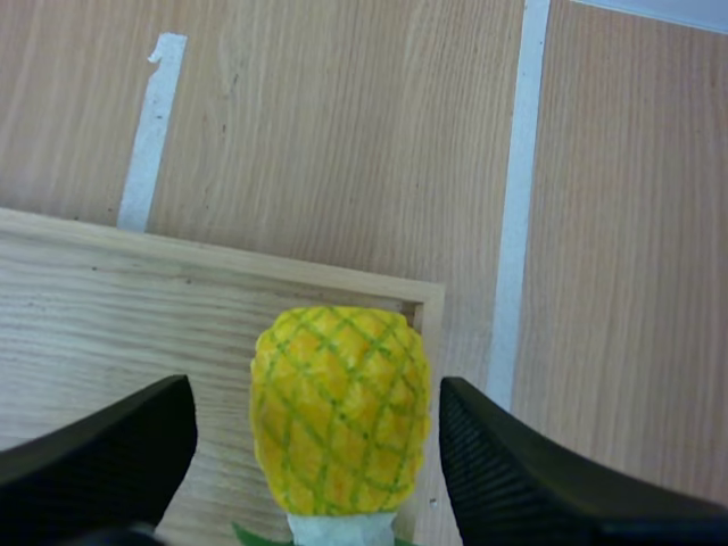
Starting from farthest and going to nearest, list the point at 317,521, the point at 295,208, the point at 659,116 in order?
the point at 659,116 > the point at 295,208 > the point at 317,521

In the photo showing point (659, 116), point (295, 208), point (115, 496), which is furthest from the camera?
point (659, 116)

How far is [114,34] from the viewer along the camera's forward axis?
7.47 inches

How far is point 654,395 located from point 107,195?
0.840 ft

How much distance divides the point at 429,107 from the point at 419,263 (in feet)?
0.237

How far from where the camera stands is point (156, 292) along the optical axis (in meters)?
0.172

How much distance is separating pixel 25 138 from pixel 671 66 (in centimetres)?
29.8

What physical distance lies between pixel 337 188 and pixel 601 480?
0.505 ft

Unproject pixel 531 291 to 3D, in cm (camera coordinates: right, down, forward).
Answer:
(7.4, 0.7, 19.8)

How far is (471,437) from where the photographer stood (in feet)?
0.302

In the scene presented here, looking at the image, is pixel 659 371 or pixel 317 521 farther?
pixel 659 371

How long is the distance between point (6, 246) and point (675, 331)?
0.941 feet

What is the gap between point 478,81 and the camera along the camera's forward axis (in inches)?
8.06

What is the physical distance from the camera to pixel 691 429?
7.85 inches

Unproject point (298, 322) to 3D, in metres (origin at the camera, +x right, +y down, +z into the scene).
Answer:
(-0.021, 0.014, 0.133)

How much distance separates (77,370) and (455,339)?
15.1 cm

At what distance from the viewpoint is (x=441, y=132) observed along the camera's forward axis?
0.658 ft

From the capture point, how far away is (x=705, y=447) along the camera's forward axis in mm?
199

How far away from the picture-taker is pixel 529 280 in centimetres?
19.8

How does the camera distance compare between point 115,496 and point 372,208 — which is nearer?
point 115,496

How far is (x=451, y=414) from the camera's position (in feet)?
0.353

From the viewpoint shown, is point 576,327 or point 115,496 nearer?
point 115,496

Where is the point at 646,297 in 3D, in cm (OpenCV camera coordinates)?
(13.0, 0.9, 20.3)
